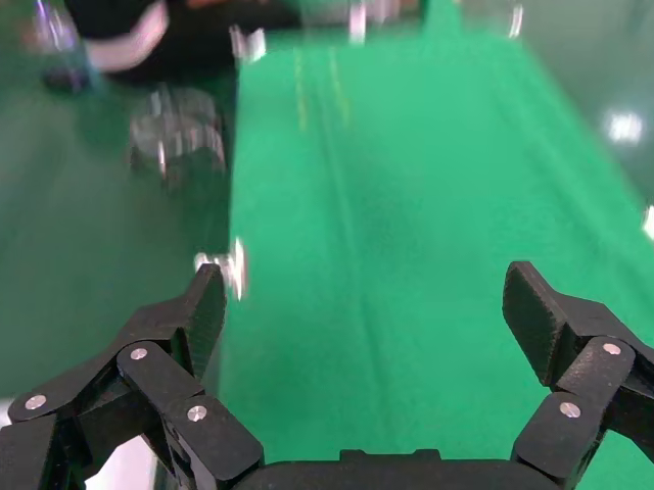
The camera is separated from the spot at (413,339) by 47.3 cm.
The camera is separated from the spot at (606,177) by 58.2 cm.
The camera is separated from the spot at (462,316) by 48.3 cm.
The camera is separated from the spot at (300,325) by 49.7 cm.
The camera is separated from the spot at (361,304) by 50.3 cm.
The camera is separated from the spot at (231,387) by 46.6 cm.
